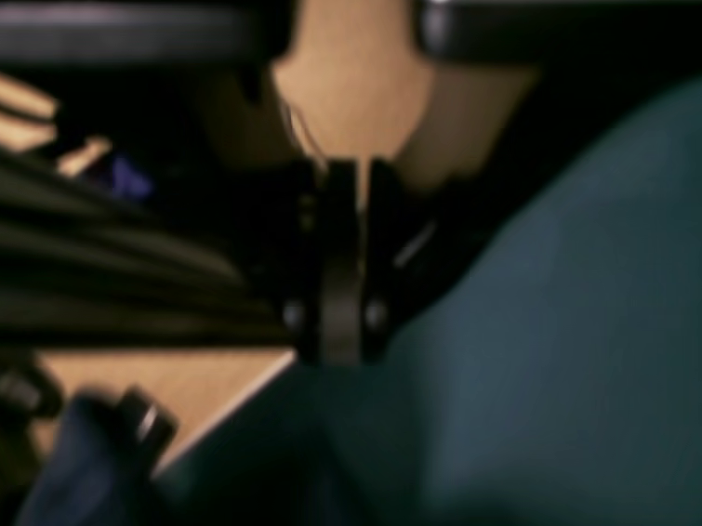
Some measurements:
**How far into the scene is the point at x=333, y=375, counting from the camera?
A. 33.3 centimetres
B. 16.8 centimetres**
B

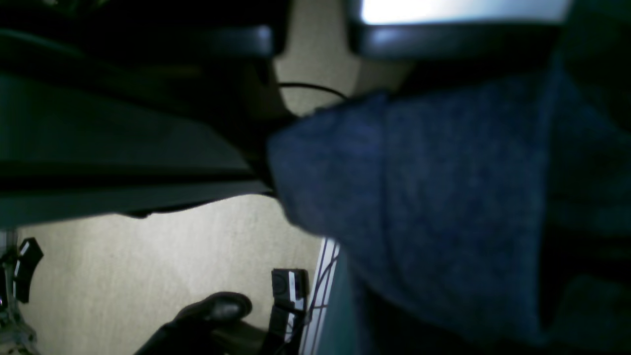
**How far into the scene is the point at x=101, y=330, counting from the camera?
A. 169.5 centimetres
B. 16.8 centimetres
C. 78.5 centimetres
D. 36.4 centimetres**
C

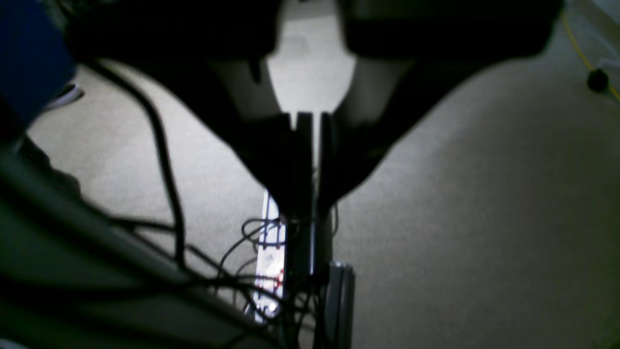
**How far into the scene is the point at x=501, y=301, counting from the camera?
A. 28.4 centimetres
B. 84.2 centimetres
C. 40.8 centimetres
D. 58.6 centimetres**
D

